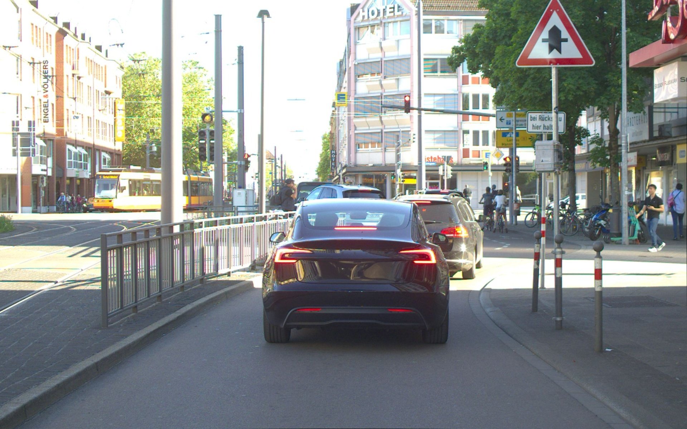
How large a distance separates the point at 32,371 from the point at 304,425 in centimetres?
262

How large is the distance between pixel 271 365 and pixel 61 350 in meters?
1.87

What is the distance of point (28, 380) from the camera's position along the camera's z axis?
916cm

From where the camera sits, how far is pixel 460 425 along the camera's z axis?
8099mm

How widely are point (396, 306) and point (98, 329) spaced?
3.19 m

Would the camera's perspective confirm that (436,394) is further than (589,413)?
Yes

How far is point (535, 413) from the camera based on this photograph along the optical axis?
8.53 meters

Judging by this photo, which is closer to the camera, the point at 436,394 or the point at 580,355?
the point at 436,394

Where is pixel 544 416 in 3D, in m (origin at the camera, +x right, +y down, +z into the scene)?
(1.39, 1.40, 8.40)

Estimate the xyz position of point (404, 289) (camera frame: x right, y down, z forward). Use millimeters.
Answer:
(587, 731, 11368)

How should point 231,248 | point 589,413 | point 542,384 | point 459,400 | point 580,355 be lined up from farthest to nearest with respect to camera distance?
1. point 231,248
2. point 580,355
3. point 542,384
4. point 459,400
5. point 589,413

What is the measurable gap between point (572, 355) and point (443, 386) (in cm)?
208

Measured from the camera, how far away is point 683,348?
38.2 feet

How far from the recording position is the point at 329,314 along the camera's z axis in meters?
11.3

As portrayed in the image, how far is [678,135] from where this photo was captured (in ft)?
153

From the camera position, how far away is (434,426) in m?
8.09

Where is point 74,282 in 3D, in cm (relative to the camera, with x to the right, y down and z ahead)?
(-412, 111, 1894)

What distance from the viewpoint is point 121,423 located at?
8160mm

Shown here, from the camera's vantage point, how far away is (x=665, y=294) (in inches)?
678

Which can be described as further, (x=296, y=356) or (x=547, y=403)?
(x=296, y=356)

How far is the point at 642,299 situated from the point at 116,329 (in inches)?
297

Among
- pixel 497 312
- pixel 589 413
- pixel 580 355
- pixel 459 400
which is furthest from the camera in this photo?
pixel 497 312

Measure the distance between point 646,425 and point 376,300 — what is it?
3750 mm
